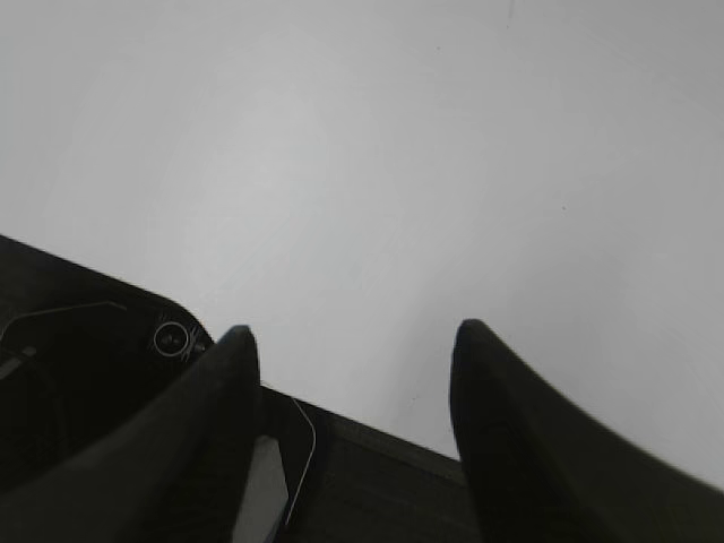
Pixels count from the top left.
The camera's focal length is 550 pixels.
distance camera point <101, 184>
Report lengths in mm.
That's 291 millimetres.
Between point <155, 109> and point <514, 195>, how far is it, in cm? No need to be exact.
I'd say 19 centimetres.
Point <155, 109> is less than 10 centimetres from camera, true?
no
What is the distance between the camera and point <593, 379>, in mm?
Roughly 286 millimetres.
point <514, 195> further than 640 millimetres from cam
no
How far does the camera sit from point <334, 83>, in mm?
Estimated at 296 millimetres.
